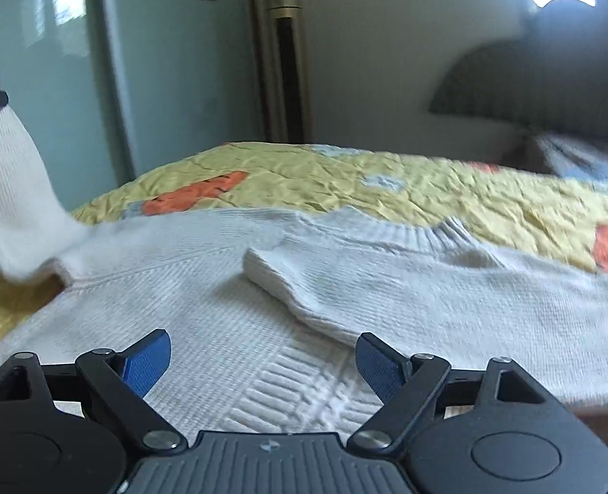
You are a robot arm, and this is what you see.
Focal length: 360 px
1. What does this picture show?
It shows a black gripper with blue finger pads in front of a pale grey knitted garment laid out on a patterned cover.
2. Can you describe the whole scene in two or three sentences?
A light grey knitted garment is spread out with one sleeve folded across it, on top of a yellow patterned cover. A black gripper with blue pads on its fingers reaches in from the bottom of the view. Behind are grey-green panels and a dark shape at the upper right.
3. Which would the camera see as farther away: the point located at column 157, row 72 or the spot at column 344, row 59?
the spot at column 344, row 59
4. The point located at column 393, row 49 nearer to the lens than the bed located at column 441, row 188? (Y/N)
N
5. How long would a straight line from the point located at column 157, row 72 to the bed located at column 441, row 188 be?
approx. 94.3 centimetres
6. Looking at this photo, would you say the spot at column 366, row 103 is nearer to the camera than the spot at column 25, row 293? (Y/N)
N
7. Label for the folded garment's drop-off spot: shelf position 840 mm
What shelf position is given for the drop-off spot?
The shelf position given is 840 mm.
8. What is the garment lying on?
A yellow patterned bed cover
